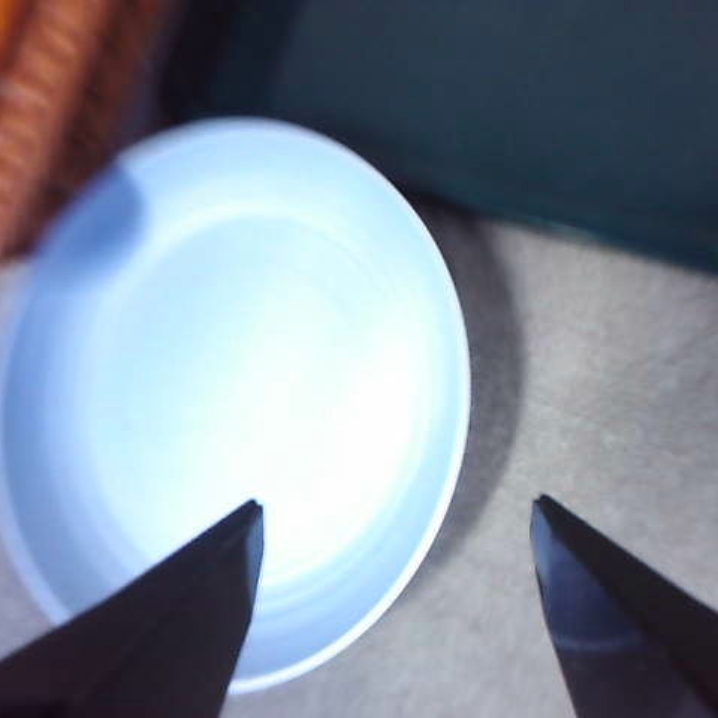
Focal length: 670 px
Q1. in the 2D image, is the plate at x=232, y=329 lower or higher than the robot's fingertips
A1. higher

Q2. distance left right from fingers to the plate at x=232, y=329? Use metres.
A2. 0.067 metres left

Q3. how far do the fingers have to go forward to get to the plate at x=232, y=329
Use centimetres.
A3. approximately 15.3 centimetres

